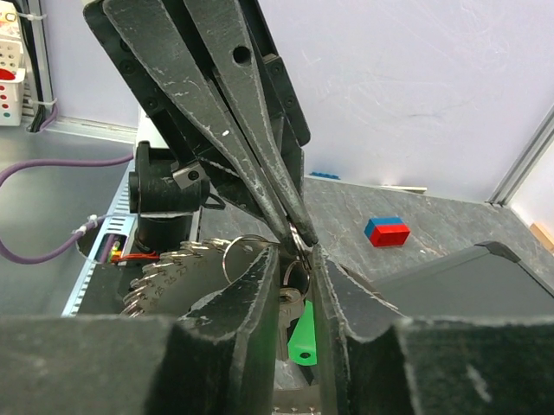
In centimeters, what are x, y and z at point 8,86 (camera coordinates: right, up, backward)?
(-42.3, 19.1, -61.4)

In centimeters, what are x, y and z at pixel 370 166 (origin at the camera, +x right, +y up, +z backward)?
(21.3, 9.4, -84.2)

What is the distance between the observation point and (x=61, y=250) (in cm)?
45.5

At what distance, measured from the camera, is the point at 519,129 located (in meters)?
0.803

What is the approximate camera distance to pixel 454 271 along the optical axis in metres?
0.441

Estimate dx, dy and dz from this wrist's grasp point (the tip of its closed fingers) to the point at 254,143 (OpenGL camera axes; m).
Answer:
(-0.016, 0.043, -0.001)

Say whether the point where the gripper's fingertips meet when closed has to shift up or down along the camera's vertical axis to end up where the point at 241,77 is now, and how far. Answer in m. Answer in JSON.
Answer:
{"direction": "up", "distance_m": 0.070}

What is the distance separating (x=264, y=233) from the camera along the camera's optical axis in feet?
1.938

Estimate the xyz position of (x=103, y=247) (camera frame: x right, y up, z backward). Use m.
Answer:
(-0.224, -0.052, -0.497)

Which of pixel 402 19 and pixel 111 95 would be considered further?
pixel 111 95

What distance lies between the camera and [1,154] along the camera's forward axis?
597 mm

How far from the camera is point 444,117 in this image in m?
0.776

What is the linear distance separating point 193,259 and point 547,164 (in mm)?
912

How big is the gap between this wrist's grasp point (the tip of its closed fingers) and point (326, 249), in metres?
0.450

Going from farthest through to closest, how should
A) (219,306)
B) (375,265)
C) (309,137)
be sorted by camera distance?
(375,265), (309,137), (219,306)

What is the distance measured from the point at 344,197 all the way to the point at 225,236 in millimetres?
271

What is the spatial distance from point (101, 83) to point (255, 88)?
25.05 inches

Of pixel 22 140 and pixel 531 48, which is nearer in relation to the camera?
pixel 22 140

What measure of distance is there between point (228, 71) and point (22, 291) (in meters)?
0.399

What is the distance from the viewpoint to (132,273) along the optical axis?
465 millimetres

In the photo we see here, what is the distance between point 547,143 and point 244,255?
90.4 centimetres

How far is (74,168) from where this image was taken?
2.000 feet

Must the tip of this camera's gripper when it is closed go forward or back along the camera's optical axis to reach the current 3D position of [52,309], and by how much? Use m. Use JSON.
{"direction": "forward", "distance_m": 0.262}

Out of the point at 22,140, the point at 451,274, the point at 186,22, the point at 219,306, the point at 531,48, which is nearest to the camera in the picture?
the point at 219,306

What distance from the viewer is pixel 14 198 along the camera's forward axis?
0.528 metres

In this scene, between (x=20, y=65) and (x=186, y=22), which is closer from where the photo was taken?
(x=186, y=22)

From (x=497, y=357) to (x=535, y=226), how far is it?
956 mm
